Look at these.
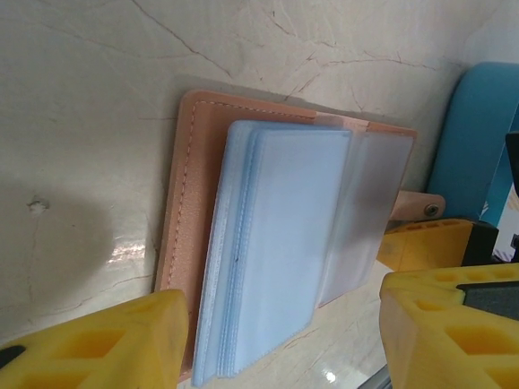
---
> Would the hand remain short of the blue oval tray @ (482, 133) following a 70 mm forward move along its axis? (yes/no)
Yes
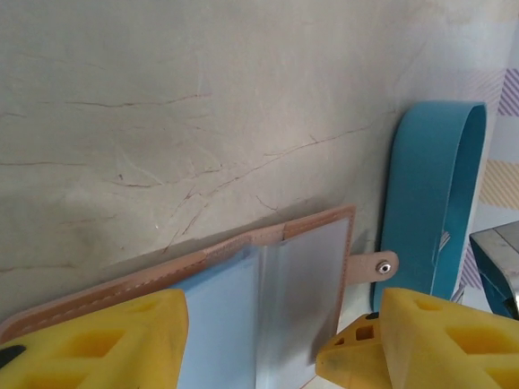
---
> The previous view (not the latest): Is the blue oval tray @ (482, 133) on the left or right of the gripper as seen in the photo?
right
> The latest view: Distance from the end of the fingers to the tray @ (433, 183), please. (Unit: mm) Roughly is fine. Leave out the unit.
164
